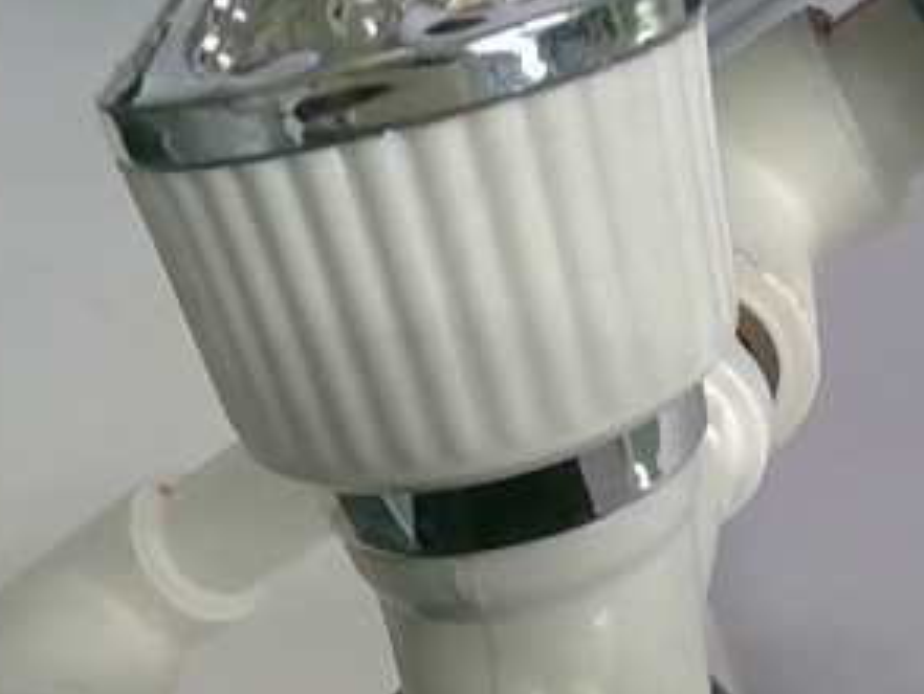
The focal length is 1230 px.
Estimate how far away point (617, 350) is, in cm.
8.8
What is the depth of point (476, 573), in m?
0.093
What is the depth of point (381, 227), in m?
0.079
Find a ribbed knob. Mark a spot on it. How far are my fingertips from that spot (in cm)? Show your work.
Where the fingertips would meet: pixel (560, 672), depth ≈ 14.9 cm
Ribbed knob: pixel (413, 133), depth ≈ 7.7 cm
Ahead = object depth - fingertip depth = 7.7 - 14.9 = -7.2 cm
Right of the fingertips ≈ -0.9 cm
Down from the fingertips ≈ -4.2 cm
Straight-line distance = √(ahead² + right² + down²) = √((-7.2)² + (-0.9)² + (-4.2)²) = 8.4 cm
